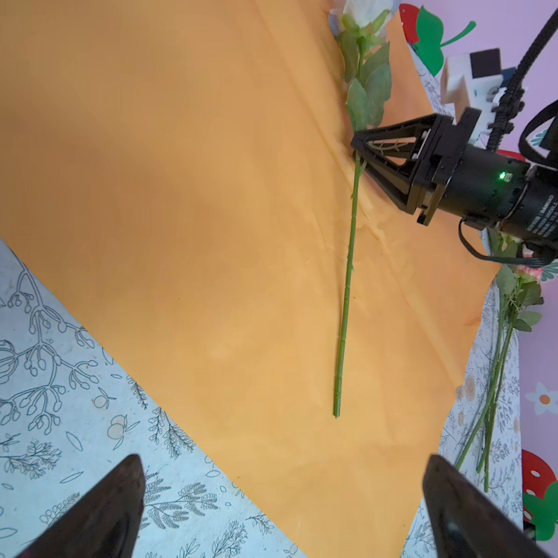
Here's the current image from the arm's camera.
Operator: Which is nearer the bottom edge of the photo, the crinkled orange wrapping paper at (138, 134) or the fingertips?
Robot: the fingertips
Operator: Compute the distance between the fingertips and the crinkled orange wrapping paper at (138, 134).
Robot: 8.6 in
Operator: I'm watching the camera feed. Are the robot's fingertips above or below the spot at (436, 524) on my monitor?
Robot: above
